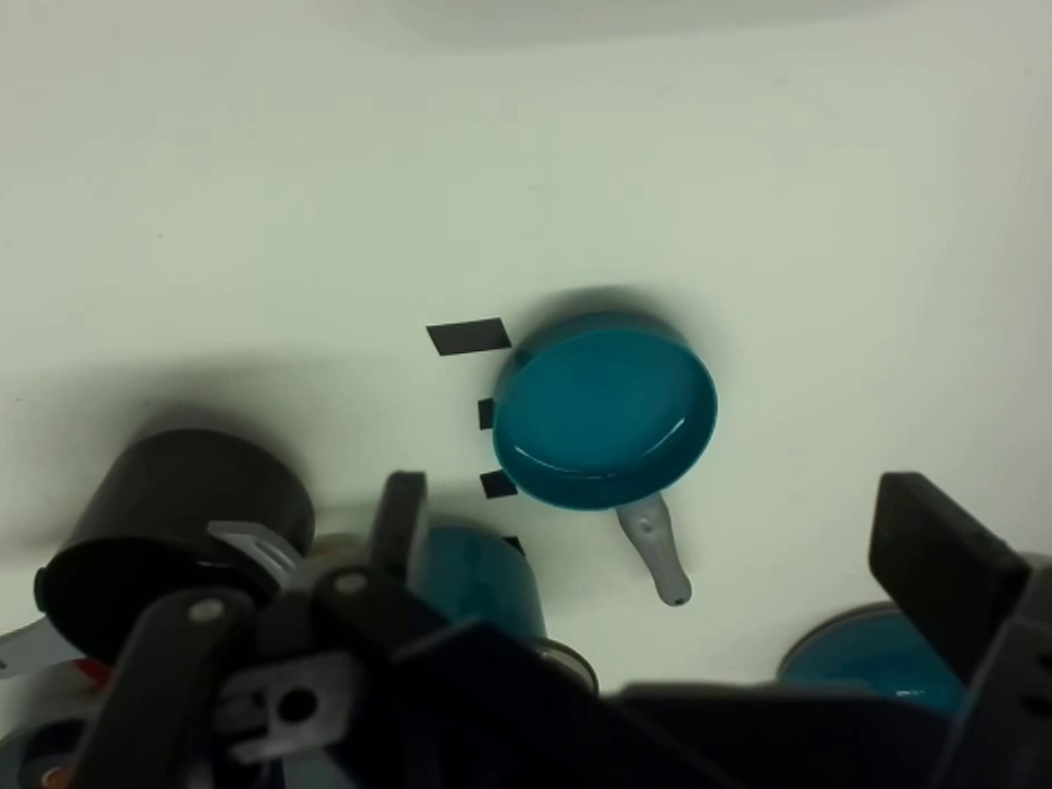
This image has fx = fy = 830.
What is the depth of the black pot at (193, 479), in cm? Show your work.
Actual size ≈ 13.0 cm
Edge pixels: (104, 661), (252, 445)
Size in the image = √((252 - 104)² + (661 - 445)²) = 262 px
Distance = focal length · actual size / size in the image = 830 · 13.0 / 262 = 41.2 cm
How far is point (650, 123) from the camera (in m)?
0.359
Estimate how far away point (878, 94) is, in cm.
36.0
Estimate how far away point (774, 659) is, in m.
0.582
